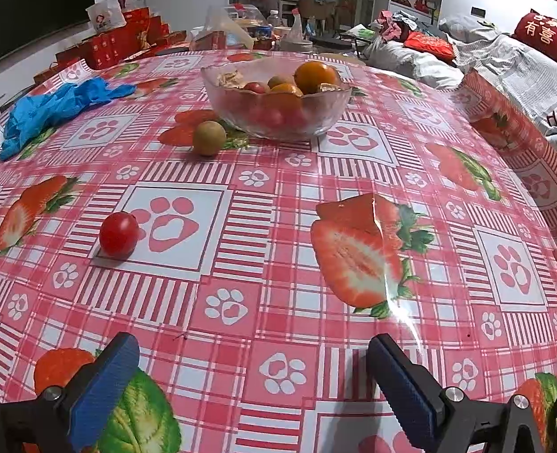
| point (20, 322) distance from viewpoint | 9.6 cm. |
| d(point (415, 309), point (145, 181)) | 18.9 cm. |
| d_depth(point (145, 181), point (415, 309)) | 5.1 cm. |
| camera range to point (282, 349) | 10.9 cm. |
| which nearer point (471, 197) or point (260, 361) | Point (260, 361). |
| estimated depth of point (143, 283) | 12.4 cm. |
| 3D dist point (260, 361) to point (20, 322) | 13.9 cm. |
